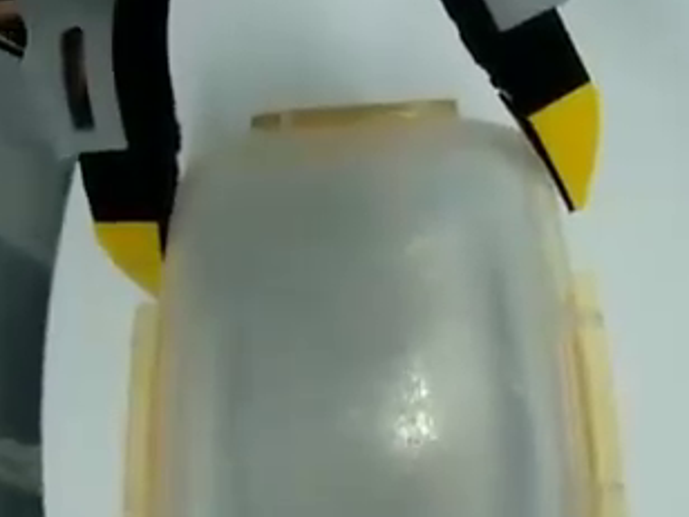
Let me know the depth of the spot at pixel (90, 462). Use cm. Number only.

17.2

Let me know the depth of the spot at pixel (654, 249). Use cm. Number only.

18.5

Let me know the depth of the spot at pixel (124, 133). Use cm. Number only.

11.1

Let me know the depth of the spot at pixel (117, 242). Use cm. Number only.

13.5

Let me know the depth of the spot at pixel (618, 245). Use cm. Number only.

18.7

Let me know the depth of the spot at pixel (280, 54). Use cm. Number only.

26.5

